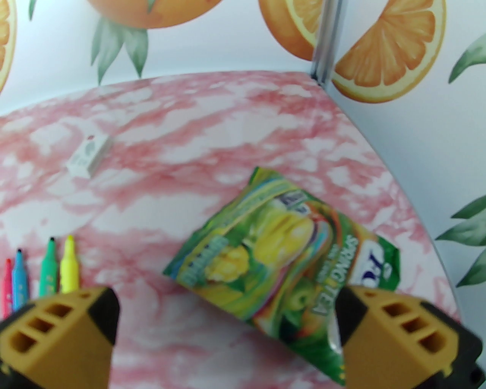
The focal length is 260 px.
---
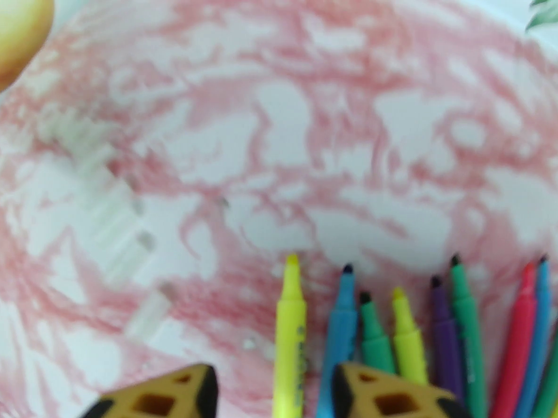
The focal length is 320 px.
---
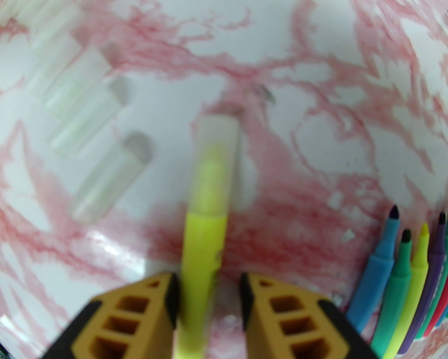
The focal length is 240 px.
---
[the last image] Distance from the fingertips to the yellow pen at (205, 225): 0.031 meters.
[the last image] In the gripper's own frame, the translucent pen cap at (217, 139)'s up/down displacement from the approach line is 0.054 meters up.
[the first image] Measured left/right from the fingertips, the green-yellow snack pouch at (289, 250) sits 0.038 meters right.
